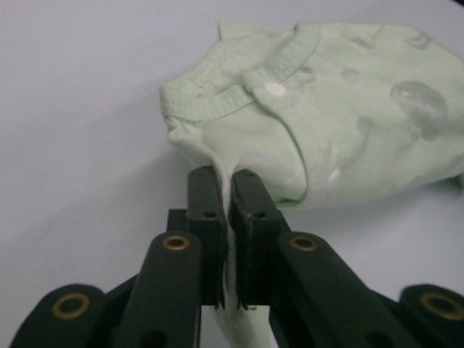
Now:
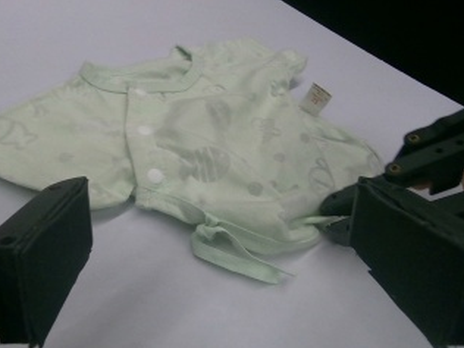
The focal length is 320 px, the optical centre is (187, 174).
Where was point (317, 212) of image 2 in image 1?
moved
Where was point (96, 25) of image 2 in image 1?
out of view
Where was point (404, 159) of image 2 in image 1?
moved
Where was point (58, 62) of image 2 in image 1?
out of view
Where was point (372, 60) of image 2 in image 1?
out of view
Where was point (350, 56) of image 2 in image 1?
out of view
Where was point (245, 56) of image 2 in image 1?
out of view
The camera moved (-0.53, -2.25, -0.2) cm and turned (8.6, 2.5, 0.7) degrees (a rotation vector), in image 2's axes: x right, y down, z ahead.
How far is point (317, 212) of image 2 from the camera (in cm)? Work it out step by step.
Match in image 1: it moved, so can't triangulate
Depth ~ 20.1 cm
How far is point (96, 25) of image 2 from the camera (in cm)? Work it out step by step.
Match in image 1: out of view, so can't triangulate
Depth ~ 30.6 cm
